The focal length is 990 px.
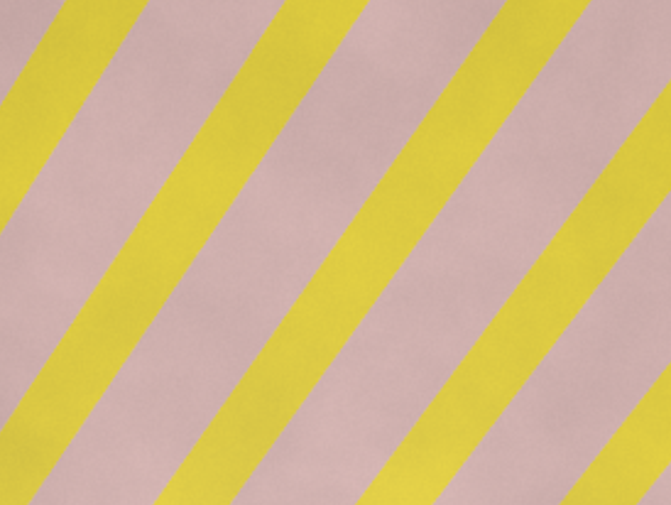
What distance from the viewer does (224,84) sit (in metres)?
0.233

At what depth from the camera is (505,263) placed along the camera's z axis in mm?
231

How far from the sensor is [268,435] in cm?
24.7

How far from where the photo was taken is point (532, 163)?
8.91 inches
